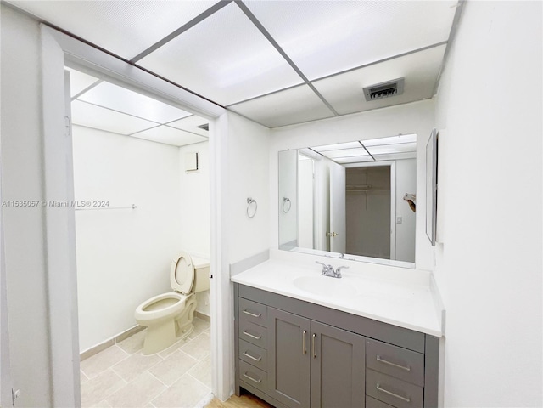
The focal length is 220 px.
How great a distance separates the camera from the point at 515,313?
0.42 m

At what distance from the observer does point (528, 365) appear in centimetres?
38

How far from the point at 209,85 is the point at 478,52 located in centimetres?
122

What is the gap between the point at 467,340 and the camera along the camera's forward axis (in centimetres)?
69

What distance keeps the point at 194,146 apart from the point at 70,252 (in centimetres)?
197

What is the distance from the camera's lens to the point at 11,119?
77 cm

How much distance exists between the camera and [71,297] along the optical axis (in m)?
0.93

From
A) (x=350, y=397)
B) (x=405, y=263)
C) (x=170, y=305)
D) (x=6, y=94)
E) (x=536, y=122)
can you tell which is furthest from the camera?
(x=170, y=305)

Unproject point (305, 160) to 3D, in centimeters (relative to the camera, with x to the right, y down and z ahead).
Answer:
(33, -41, 208)

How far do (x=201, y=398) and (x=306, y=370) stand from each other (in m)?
0.93

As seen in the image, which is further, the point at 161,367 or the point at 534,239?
the point at 161,367

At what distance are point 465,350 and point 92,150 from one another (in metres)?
2.92

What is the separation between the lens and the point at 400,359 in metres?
1.12

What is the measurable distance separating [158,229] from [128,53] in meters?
2.05

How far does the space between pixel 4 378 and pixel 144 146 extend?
90.7 inches

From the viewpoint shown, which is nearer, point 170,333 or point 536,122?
point 536,122

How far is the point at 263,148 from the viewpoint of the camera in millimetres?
2094

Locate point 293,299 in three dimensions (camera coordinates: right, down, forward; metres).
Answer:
(0.14, 0.62, 1.43)

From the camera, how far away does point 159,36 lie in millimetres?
923

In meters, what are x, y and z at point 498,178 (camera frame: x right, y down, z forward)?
(0.52, -0.06, 0.50)

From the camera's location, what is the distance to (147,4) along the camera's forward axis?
77 cm

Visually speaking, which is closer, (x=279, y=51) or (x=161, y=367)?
(x=279, y=51)

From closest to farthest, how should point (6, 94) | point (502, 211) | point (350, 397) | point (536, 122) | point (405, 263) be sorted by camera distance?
point (536, 122)
point (502, 211)
point (6, 94)
point (350, 397)
point (405, 263)
